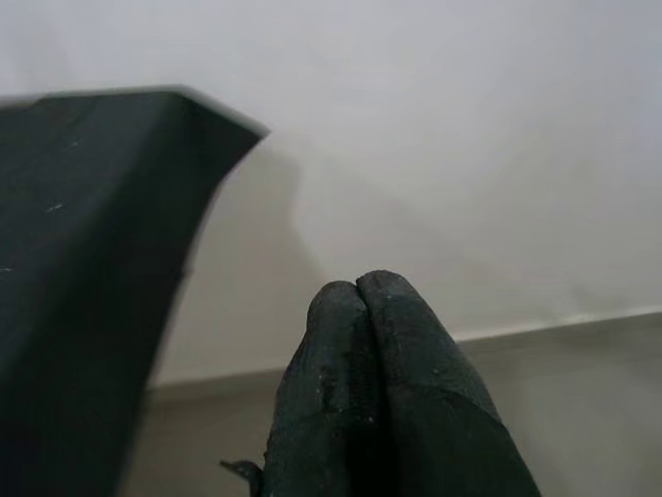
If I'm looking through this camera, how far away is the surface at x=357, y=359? The camera sees the surface at x=357, y=359 at a depth of 6.5 cm.
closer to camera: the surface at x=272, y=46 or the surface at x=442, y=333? Weighing the surface at x=272, y=46 against the surface at x=442, y=333 for camera distance, the nearer is the surface at x=442, y=333.
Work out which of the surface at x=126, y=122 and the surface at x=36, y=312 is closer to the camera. Between the surface at x=36, y=312 and the surface at x=126, y=122, the nearer to the camera turns out to be the surface at x=36, y=312.
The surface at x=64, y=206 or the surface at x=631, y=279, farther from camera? Measured from the camera, the farther of the surface at x=64, y=206 and the surface at x=631, y=279 is the surface at x=631, y=279.
